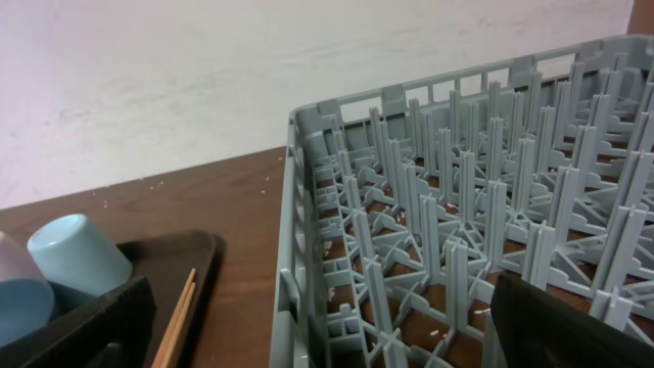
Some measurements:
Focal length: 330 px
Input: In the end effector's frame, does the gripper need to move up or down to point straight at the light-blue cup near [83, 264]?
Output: Down
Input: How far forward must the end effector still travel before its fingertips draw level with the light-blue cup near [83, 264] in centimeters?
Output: Roughly 20.1 cm
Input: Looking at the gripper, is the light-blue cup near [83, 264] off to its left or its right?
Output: Left
